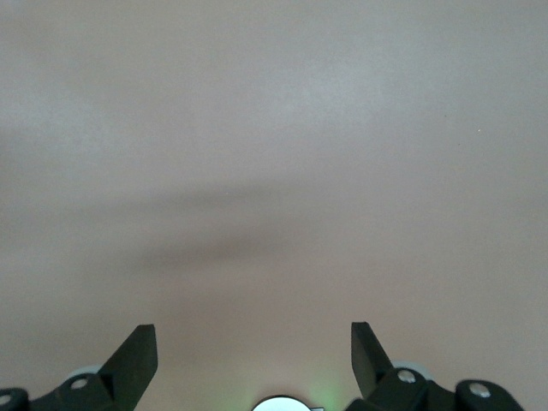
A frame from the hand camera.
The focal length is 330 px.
Need the camera-distance difference: the point at <175, 113> minus the point at <144, 338>.
1: 17.8 cm
2: 45.0 cm
3: 28.3 cm
Answer:
2
The point at <315, 159> is how far from the point at <396, 273>?
1: 27.5 cm
2: 14.7 cm
Answer:
1
Is the camera more than 27 cm away from the point at <413, 80>?
1: Yes
2: No
Answer:
1
